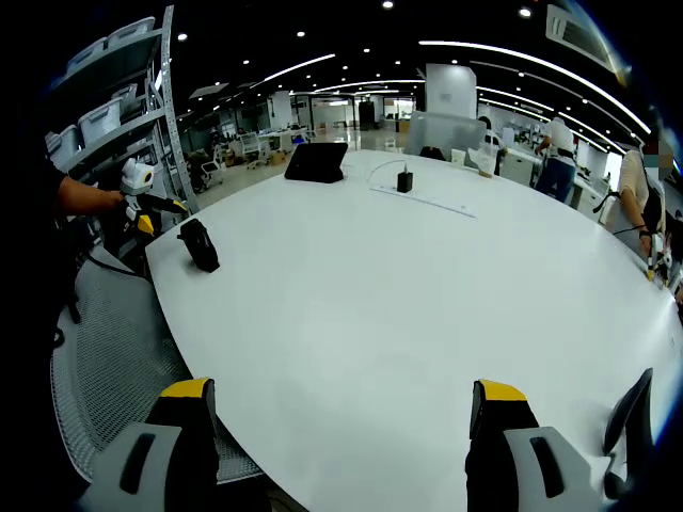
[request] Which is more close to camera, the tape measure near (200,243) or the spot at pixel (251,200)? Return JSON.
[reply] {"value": "tape measure near (200,243)"}
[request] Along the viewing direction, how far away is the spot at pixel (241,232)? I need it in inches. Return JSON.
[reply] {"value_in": 18.2}
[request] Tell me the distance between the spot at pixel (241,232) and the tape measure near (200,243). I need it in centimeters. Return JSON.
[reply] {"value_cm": 12.2}
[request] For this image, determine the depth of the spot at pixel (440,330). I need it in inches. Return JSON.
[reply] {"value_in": 9.8}
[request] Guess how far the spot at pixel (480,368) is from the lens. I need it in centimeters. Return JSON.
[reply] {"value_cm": 20.2}
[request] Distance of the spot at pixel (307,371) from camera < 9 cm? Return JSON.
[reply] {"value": false}
